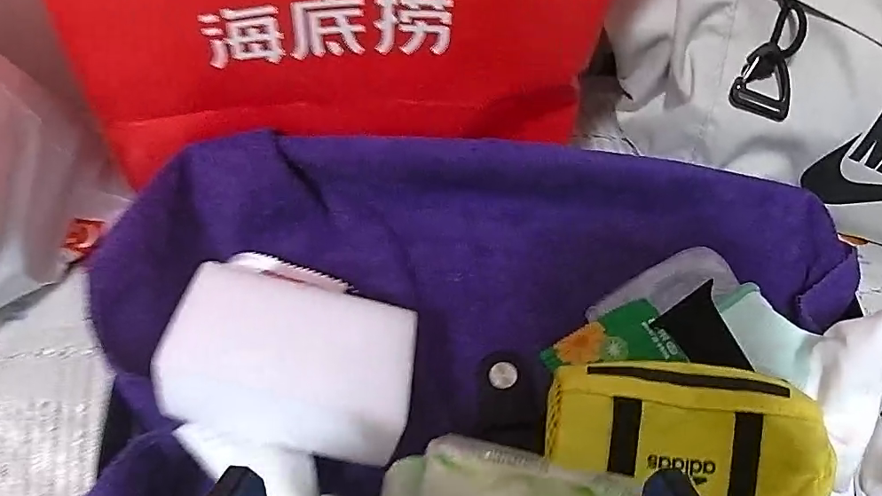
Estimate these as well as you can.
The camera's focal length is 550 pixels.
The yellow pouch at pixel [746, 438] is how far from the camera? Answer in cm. 17.3cm.
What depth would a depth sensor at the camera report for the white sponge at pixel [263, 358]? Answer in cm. 16.3cm.
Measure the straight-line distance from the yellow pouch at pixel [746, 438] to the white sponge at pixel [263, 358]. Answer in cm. 16.7cm.
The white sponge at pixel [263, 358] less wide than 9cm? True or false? True.
